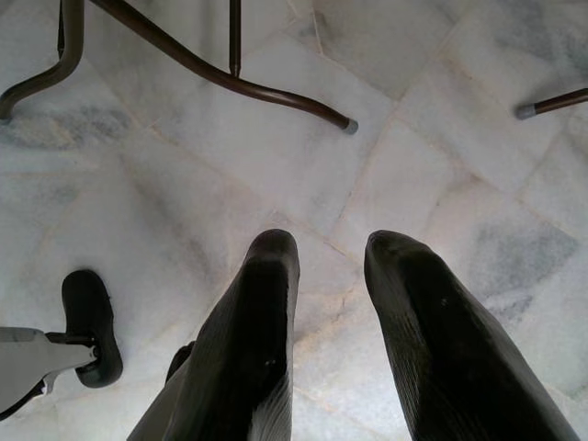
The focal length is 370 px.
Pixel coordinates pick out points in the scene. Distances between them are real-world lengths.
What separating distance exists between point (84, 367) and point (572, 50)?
1.06 metres

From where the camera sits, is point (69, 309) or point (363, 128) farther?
point (363, 128)

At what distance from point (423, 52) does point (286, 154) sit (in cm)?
34.0

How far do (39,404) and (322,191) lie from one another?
1.995 ft

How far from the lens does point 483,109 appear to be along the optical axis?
28.08 inches

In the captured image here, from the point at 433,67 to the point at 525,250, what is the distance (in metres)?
0.39

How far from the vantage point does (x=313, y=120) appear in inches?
27.51

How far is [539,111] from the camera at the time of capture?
26.99 inches

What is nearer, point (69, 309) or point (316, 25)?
point (69, 309)

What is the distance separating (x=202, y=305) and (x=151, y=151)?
29.7 cm

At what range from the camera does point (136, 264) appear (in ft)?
2.16

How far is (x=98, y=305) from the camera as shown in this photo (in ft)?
2.04

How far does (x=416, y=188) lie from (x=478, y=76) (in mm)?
260

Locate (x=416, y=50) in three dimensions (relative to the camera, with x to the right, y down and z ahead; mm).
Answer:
(241, -330, 724)

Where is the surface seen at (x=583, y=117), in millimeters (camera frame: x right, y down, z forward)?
(562, -196, 717)

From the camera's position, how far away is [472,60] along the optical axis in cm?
72.6

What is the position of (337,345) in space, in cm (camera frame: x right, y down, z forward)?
(7.7, 22.4, 65.1)

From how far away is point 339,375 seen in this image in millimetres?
645

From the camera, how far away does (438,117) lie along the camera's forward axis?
70.9 centimetres

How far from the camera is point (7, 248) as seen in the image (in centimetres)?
65.8
